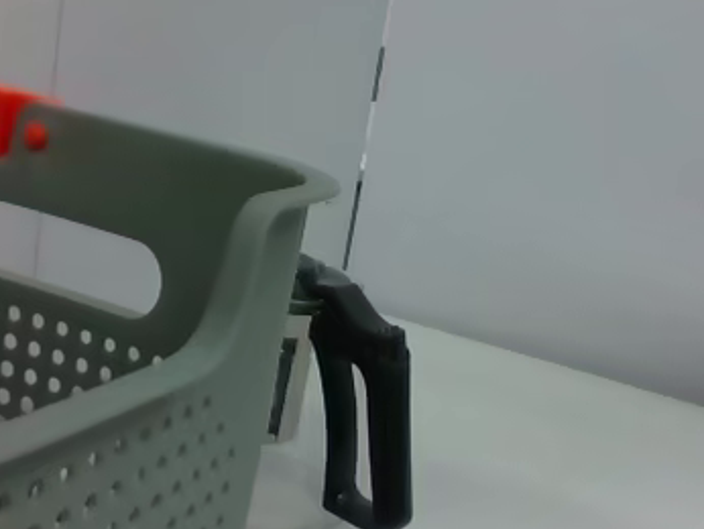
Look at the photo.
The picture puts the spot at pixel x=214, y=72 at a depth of 29.3 in.
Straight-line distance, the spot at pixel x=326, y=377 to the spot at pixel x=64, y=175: 7.0 in.
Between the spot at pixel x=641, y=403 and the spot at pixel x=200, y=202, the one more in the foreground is the spot at pixel x=200, y=202.
